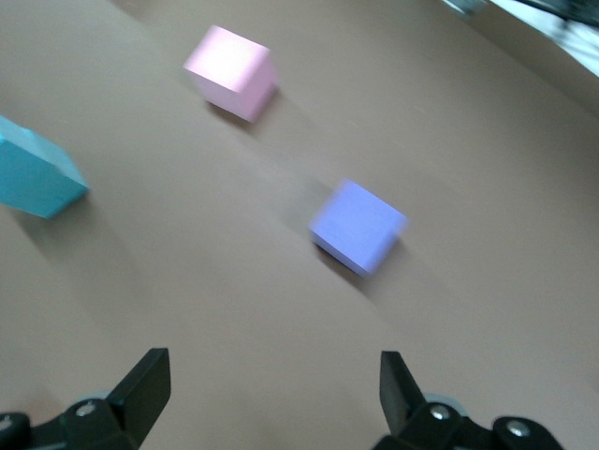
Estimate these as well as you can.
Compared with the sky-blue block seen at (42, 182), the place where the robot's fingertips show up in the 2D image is lower.
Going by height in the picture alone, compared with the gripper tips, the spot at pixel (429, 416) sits lower.
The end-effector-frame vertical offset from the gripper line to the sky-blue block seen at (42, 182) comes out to 8.1 centimeters up.
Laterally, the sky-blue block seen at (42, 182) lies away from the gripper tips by 25.6 centimeters left.
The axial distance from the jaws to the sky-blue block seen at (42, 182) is 22.2 centimeters.
